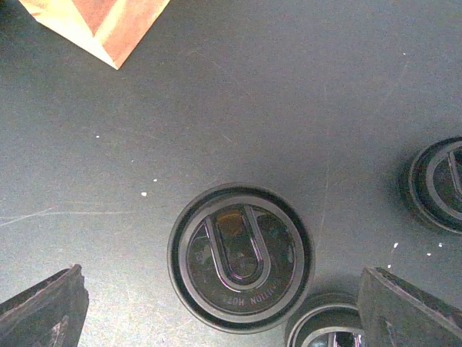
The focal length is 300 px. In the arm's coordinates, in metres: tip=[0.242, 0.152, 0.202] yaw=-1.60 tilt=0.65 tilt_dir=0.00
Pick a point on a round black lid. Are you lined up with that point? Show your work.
Round black lid: at (241, 218)
Spot straight below the gripper: (223, 264)
Offset right in the picture ≈ 0.010 m
Offset up in the picture ≈ 0.025 m
Picture right, in the arm's axes = (cos(yaw), sin(yaw)) = (cos(-1.60), sin(-1.60)) = (-0.029, -1.000)
Picture up, in the arm's axes = (-sin(yaw), cos(yaw)) = (1.000, -0.029)
Move = offset right × picture right + offset up × picture up = 0.010 × (-0.029, -1.000) + 0.025 × (1.000, -0.029) = (0.025, -0.011) m
Goal = tip + move = (0.242, 0.152) + (0.025, -0.011) = (0.267, 0.141) m
Length of the move = √(0.025² + (-0.011)²) = 0.027 m
Lined up (within 0.02 m)? 0.027 ≥ 0.02, so no
